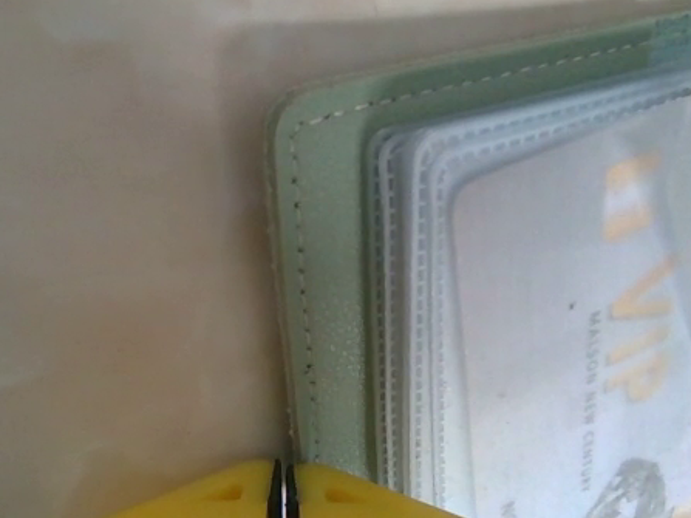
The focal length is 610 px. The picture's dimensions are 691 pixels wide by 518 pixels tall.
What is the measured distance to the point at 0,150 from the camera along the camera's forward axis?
6.0cm

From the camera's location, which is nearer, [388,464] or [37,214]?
[37,214]

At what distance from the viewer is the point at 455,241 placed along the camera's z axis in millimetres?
78

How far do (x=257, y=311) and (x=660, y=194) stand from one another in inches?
2.39

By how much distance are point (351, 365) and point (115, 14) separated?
52 mm

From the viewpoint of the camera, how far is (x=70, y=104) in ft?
0.201

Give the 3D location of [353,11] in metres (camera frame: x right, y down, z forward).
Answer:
(0.001, -0.029, 0.072)

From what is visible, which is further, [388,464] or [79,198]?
[388,464]

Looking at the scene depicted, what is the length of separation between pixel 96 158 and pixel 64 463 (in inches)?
1.64

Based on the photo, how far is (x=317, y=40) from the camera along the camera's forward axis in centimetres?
7.1

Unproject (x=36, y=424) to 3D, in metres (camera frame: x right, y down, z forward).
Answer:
(-0.039, 0.021, 0.073)

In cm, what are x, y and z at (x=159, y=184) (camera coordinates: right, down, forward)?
(-2.2, -0.9, 6.9)

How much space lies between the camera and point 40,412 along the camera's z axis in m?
0.073

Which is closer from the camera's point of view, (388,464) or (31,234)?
(31,234)

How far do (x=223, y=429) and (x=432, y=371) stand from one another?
3.1 centimetres

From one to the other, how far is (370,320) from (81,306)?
0.121 feet

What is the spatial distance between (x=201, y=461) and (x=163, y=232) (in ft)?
0.121

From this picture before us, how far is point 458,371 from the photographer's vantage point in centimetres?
8.6

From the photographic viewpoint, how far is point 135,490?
0.276 feet

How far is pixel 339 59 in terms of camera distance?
73 mm

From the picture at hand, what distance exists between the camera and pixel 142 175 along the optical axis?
0.068m
